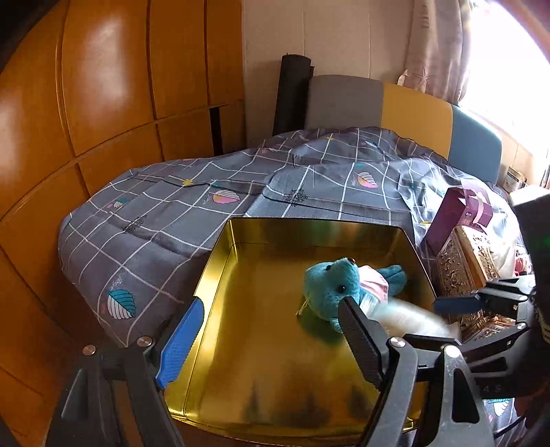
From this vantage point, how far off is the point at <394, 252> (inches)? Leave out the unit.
11.9
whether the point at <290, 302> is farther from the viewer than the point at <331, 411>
yes
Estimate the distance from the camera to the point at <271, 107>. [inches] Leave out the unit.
47.3
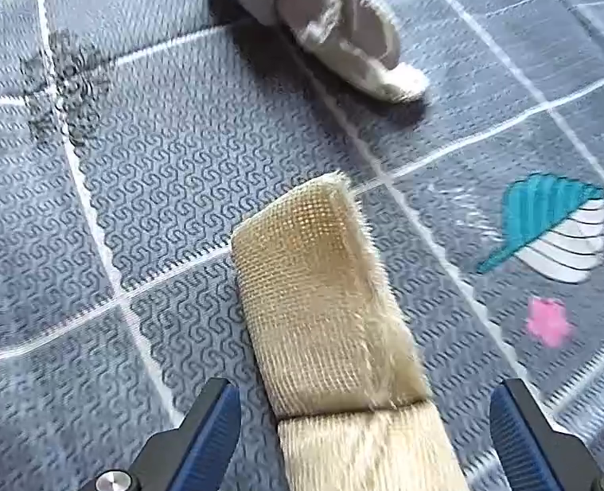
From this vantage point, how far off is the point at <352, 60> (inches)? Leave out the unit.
7.6
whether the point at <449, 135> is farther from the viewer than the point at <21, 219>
yes
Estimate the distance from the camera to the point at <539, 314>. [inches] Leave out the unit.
6.4
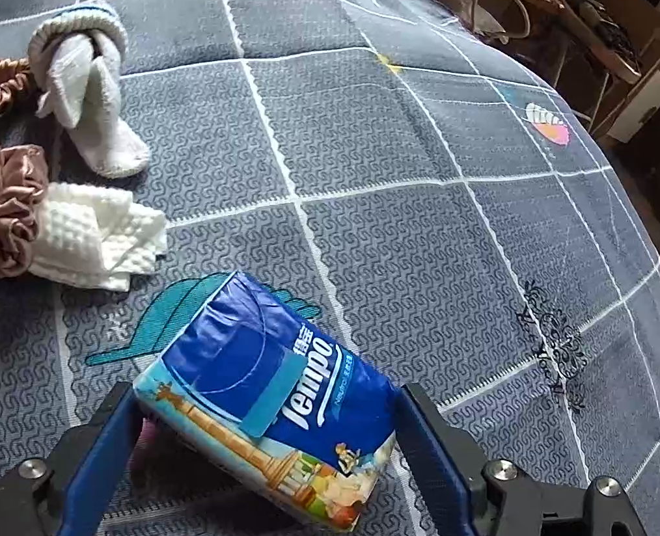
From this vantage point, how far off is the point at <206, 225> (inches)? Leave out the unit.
6.2
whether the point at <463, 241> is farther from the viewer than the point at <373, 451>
yes
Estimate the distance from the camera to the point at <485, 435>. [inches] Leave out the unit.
5.9
